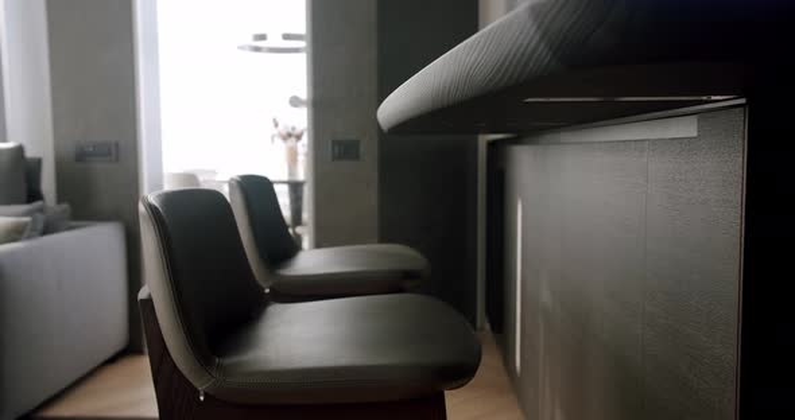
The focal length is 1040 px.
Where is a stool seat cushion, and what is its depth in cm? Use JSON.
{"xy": [346, 353], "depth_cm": 173.3}
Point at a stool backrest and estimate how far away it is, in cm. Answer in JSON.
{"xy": [196, 275], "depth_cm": 177.4}
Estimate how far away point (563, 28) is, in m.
1.00
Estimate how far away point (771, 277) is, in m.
1.27
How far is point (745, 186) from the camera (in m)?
1.27
